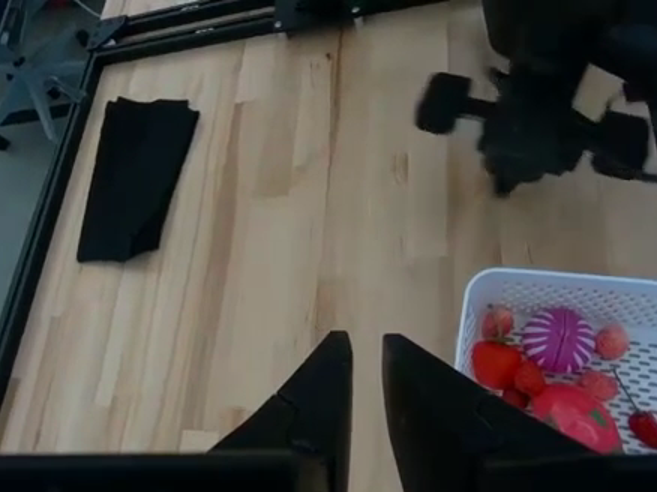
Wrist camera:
A grasp on the spiky purple ball near column 555, row 332 requires a jaw opening of about 2.1 in.
